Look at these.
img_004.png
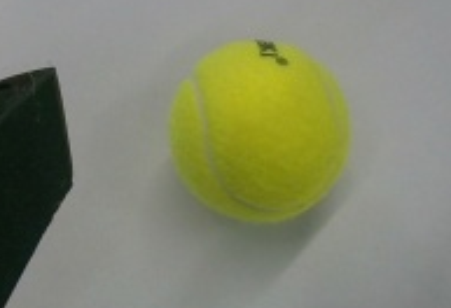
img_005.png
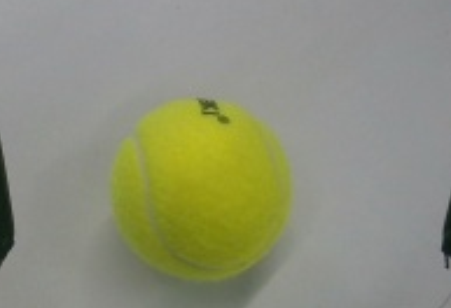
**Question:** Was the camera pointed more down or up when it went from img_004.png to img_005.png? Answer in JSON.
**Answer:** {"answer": "up"}

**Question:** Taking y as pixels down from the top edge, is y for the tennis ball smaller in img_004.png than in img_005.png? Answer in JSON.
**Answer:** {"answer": "yes"}

